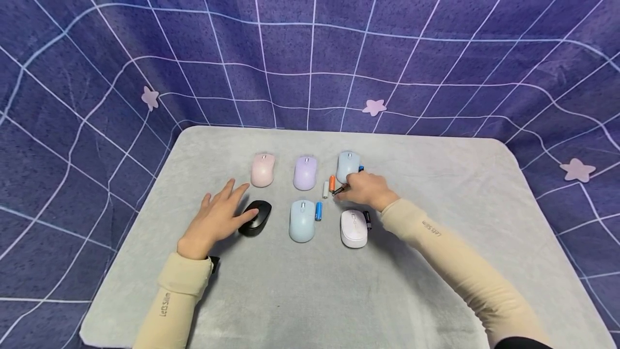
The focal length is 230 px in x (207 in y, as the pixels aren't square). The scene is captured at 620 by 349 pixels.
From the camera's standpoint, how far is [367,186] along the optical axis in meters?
0.476

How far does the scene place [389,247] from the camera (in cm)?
51.9

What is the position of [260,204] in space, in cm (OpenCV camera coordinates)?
(-13.3, 8.0, 55.6)

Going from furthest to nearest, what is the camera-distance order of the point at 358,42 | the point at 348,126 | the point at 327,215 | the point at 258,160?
1. the point at 348,126
2. the point at 258,160
3. the point at 327,215
4. the point at 358,42

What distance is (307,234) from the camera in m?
0.521

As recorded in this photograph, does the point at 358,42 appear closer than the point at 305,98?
Yes

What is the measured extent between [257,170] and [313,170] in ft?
0.483

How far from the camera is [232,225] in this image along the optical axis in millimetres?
440

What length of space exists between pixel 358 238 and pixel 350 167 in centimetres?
20.9

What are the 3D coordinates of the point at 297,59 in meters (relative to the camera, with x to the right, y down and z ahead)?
(-0.040, -0.277, 0.502)

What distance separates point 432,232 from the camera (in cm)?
38.8

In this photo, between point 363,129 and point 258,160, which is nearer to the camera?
point 258,160

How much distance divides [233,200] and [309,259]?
0.215m

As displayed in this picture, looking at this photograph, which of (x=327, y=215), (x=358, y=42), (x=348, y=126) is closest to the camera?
(x=358, y=42)

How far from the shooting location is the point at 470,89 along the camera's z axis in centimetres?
56.8

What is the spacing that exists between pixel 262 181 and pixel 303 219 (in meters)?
0.162

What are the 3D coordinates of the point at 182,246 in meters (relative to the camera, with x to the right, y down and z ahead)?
(-0.224, 0.133, 0.386)

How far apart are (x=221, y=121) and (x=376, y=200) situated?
0.538 m

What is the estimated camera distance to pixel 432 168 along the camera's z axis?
649 millimetres

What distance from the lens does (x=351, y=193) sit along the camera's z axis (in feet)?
1.669

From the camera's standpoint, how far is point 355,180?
0.508 m

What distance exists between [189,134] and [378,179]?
581 mm
